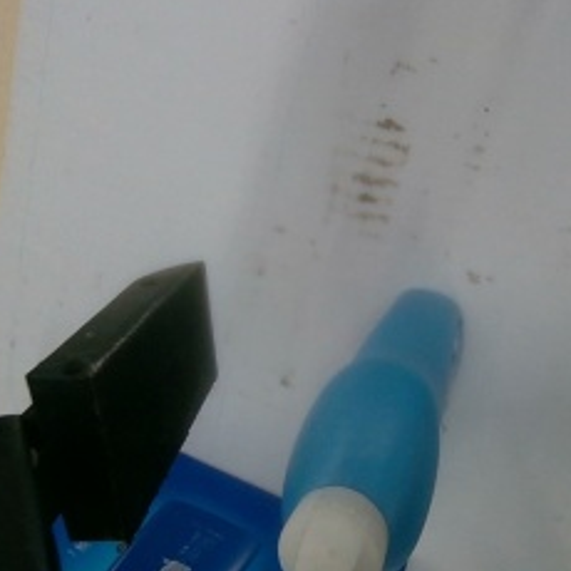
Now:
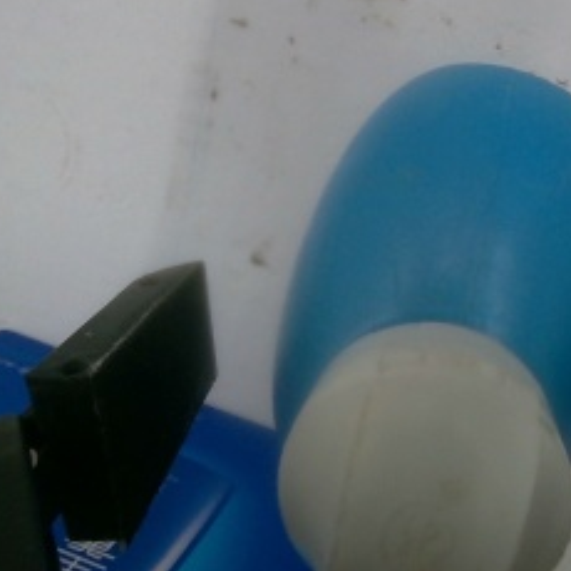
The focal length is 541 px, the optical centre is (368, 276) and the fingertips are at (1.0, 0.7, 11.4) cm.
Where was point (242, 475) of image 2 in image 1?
[265, 536]
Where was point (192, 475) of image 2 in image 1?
[233, 535]
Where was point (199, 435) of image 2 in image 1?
[238, 502]
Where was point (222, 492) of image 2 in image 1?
[252, 547]
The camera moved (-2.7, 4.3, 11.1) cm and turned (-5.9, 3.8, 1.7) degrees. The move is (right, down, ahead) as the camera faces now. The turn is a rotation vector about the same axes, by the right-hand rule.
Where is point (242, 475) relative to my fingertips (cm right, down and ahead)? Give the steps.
In image 1: (265, 536)
Lens distortion: small
Corrected for the turn = (265, 536) rotated by (5.9, -3.8, -1.7) degrees = (239, 477)
Shift in x = 239 − 242 = -3 px, too small to triangulate
Depth by eye ≈ 24.3 cm
Right of the camera = (x − centre x) × depth / focal length = (242 − 368) × 24.3 / 541 = -5.7 cm
Down from the camera = (y − centre y) × depth / focal length = (475 − 276) × 24.3 / 541 = 8.9 cm
From the fingertips = (right, down, depth) − fingertips = (-5.7, 8.9, 24.3) − (1.0, 0.7, 11.4) = (-6.7, 8.2, 12.9) cm
If I closed now, would that point be between the fingertips? no
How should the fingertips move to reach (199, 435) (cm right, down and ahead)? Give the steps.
In image 1: (238, 502)
Lens distortion: small, but the parallax is too slight for a reliable depth
Depth by eye ≈ 25.7 cm
Right of the camera = (x − centre x) × depth / focal length = (199 − 368) × 25.7 / 541 = -8.0 cm
Down from the camera = (y − centre y) × depth / focal length = (435 − 276) × 25.7 / 541 = 7.6 cm
From the fingertips = (right, down, depth) − fingertips = (-8.0, 7.6, 25.7) − (1.0, 0.7, 11.4) = (-9.0, 6.9, 14.3) cm
If I closed now, would that point be between the fingertips? no
